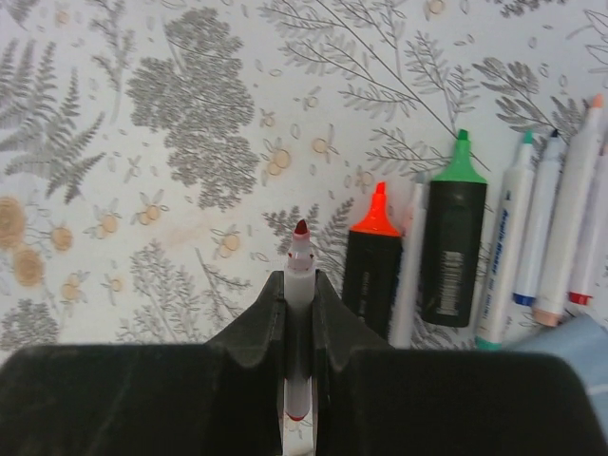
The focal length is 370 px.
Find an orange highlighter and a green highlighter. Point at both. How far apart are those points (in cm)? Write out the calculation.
Orange highlighter: pixel (373, 261), depth ~ 19.3 cm
Green highlighter: pixel (453, 247), depth ~ 18.3 cm
Offset across the image ~ 3.9 cm
Depth offset = 19.3 - 18.3 = 1.0 cm
Distance = sqrt(offset across the image**2 + depth offset**2) = sqrt(3.9**2 + 1.0**2) = 4.0 cm
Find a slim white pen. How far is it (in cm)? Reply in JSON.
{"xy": [300, 267], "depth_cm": 11.1}
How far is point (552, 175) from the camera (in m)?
0.18
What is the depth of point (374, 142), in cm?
20.8
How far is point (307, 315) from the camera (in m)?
0.11
